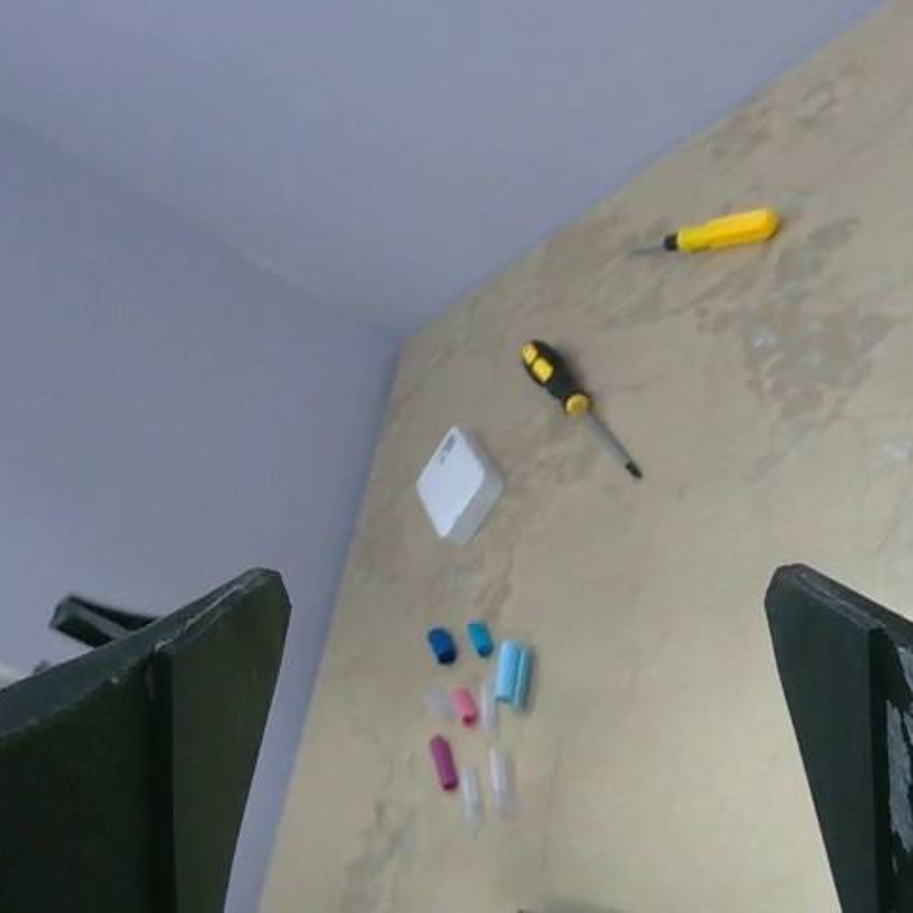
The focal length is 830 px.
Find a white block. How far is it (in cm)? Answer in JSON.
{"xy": [459, 484], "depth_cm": 70.4}
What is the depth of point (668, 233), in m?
0.650
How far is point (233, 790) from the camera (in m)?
0.121
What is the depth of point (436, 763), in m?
0.595
